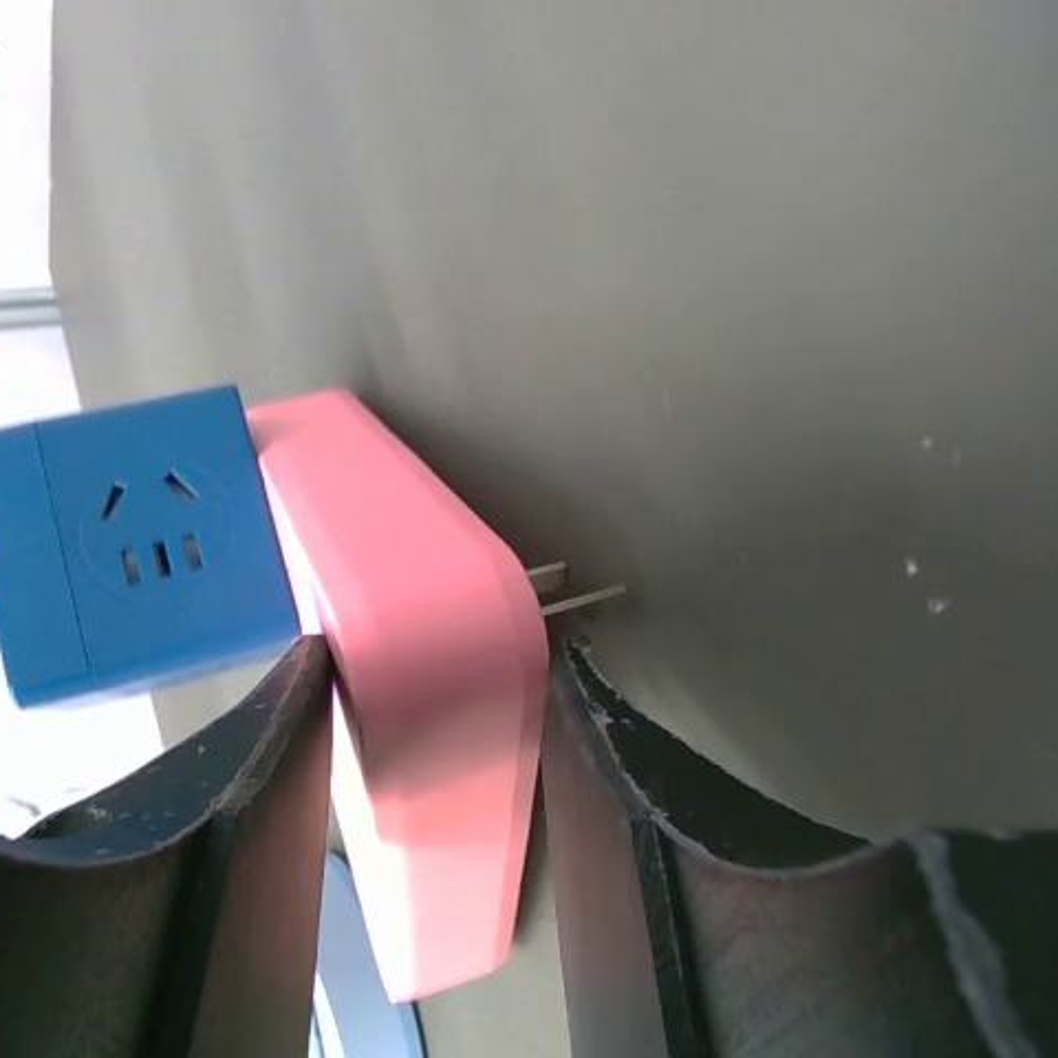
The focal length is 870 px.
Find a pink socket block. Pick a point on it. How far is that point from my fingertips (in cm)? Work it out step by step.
Where the fingertips would meet: pixel (445, 653), depth ≈ 14.9 cm
Pink socket block: pixel (426, 607), depth ≈ 12.8 cm
Ahead = object depth − fingertip depth = 12.8 − 14.9 = -2.1 cm
Right of the fingertips ≈ -0.2 cm
Down from the fingertips ≈ -1.0 cm
Total distance = √(ahead² + right² + down²) = √((-2.1)² + (-0.2)² + (-1.0)²) = 2.3 cm
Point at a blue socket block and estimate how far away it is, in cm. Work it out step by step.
Pixel: (131, 567)
Edges: (98, 413), (157, 684)
Size in pixels = √((157 − 98)² + (684 − 413)²) = 277 px
True size ≈ 6.1 cm
Distance = focal length × true size / size in pixels = 870 × 6.1 / 277 = 19.2 cm
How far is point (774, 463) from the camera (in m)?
0.118
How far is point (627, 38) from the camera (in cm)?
12.6
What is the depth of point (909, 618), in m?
0.104
